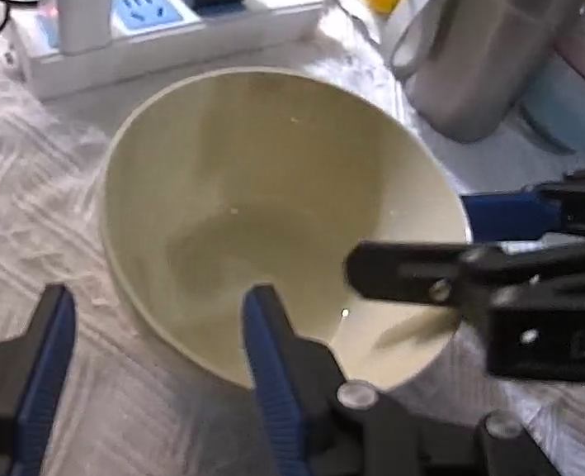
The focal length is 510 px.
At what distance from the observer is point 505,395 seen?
0.22 m

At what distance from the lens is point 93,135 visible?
0.721ft

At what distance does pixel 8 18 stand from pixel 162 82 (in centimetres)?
9.1

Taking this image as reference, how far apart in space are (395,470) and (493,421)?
0.02 metres

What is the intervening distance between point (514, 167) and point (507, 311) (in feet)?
0.76

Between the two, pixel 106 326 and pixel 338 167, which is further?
pixel 338 167

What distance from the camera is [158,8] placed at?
0.813 ft

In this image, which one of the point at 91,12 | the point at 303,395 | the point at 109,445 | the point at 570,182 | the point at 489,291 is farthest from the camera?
the point at 91,12

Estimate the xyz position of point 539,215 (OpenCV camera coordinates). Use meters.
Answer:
(0.095, -0.005, 0.177)

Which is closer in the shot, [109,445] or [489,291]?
[489,291]

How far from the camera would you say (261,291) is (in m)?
0.12

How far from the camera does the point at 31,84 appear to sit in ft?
0.71

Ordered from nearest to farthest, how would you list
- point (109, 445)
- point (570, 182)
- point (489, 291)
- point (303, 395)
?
point (303, 395) < point (489, 291) < point (109, 445) < point (570, 182)

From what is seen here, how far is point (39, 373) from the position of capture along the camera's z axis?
0.08 metres

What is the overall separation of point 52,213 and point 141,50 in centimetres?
10.0

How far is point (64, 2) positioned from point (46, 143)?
6.6 cm

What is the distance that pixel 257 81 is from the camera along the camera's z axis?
180 millimetres

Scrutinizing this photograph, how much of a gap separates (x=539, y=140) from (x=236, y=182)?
0.818 feet

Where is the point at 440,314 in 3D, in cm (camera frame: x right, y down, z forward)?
(4.9, 2.5, 16.0)

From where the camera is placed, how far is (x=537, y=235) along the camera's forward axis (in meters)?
0.18

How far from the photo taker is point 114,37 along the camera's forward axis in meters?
0.23

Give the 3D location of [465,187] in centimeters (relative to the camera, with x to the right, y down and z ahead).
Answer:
(10.2, -2.6, 28.3)
